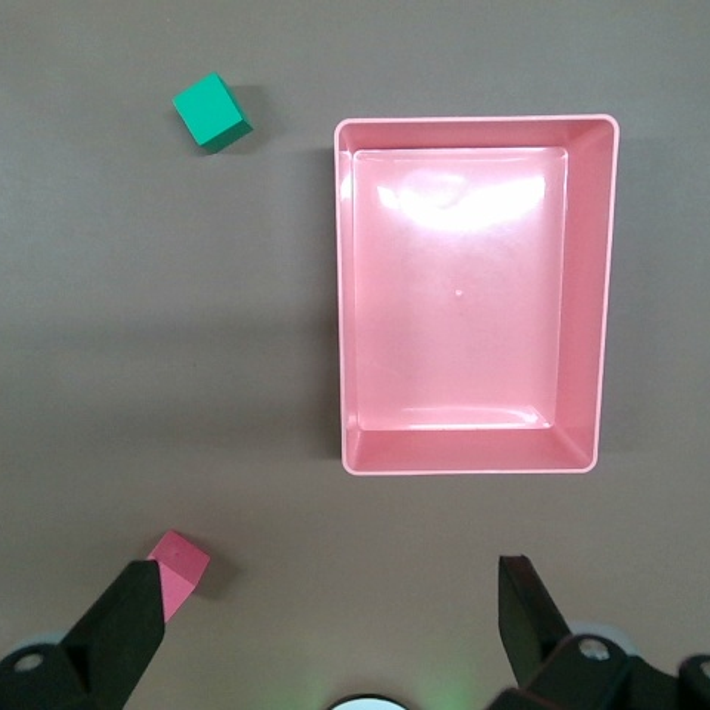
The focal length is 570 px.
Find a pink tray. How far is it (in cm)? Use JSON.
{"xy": [475, 221], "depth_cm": 58.9}
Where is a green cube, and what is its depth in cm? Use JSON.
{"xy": [209, 110], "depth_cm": 53.0}
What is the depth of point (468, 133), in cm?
52.4
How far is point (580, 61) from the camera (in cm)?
55.6
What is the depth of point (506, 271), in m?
0.599
